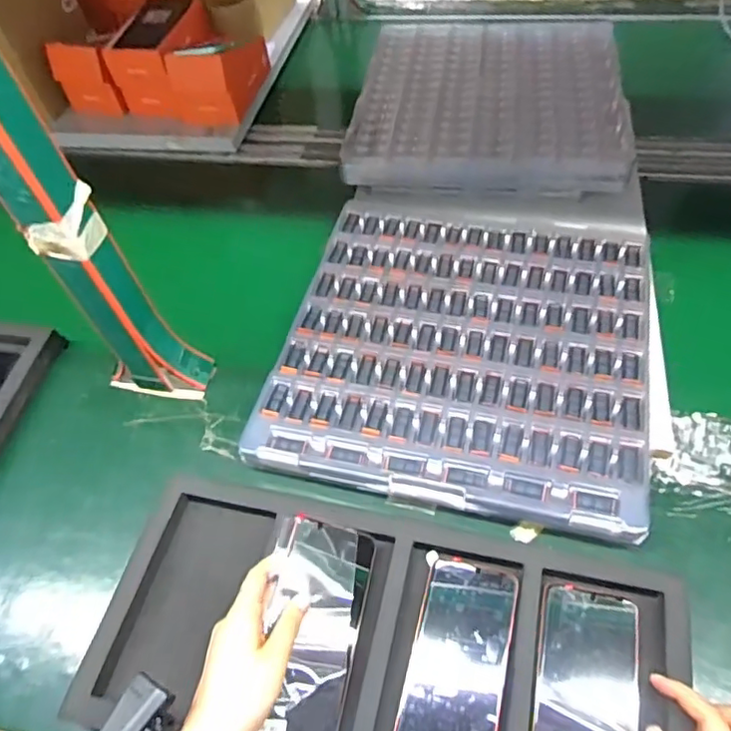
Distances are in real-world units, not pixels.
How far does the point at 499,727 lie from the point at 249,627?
21.2 cm

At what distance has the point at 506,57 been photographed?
934mm

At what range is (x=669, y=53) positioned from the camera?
3.894 ft

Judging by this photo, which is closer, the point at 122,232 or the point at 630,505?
the point at 630,505

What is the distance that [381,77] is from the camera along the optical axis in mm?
931

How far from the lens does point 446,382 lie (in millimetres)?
622

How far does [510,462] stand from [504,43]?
75.2cm

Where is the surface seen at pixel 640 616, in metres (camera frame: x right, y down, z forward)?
(0.235, 0.215, 0.486)

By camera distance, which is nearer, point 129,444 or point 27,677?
point 27,677

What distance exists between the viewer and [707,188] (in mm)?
1420

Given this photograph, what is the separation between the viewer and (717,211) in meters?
1.410

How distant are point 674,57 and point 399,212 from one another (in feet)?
2.742

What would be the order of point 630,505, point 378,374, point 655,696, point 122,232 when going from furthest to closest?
1. point 122,232
2. point 378,374
3. point 630,505
4. point 655,696

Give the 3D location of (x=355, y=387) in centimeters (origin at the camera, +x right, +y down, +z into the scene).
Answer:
(-1.0, 2.4, 63.0)

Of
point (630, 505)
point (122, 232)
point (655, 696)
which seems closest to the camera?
point (655, 696)

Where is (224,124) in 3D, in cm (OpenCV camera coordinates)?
(-22.8, -39.3, 96.4)

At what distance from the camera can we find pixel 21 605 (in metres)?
0.579

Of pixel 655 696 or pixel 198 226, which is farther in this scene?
pixel 198 226

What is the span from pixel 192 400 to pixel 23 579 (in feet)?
0.789

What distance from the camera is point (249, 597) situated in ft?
1.538

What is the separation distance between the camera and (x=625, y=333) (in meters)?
0.634

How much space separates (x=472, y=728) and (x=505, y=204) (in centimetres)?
65.2

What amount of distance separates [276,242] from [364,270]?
23.9 cm
